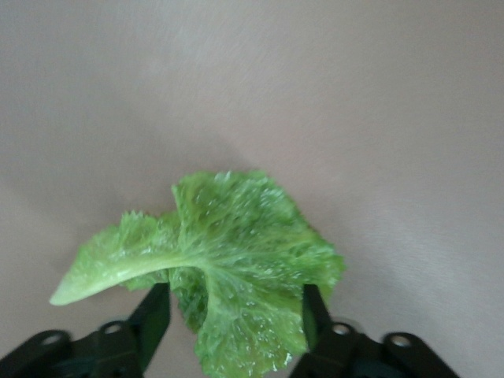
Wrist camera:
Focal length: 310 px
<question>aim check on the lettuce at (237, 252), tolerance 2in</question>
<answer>Yes.</answer>
